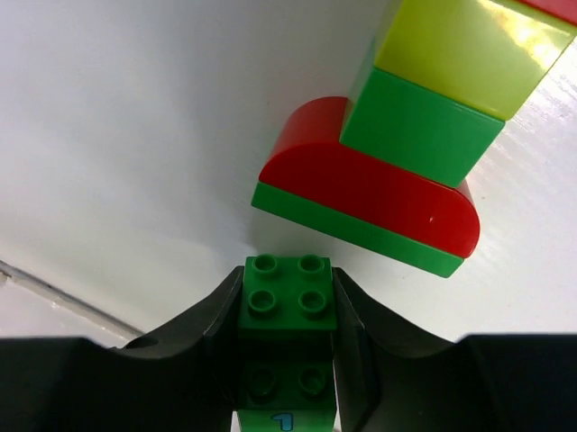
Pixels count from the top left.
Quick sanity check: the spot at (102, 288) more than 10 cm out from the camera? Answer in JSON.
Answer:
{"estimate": true}
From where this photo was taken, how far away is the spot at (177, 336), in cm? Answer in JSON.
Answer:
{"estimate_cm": 7.5}
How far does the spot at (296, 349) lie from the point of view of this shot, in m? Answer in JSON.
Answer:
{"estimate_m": 0.112}
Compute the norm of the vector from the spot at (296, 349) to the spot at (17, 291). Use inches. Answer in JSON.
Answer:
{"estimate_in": 7.4}
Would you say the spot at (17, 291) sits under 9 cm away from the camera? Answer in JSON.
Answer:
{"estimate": false}
